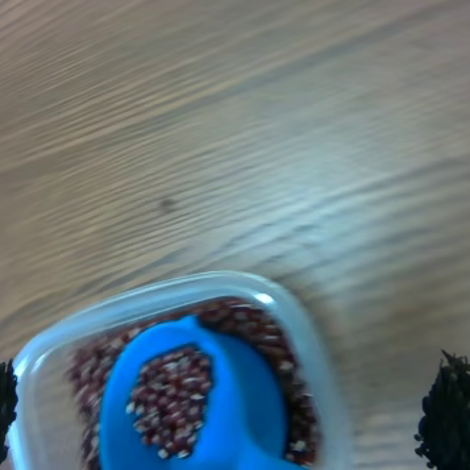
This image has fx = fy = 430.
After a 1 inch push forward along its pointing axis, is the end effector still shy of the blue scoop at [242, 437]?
yep
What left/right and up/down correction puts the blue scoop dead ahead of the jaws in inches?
right by 0.3 inches / down by 2.8 inches
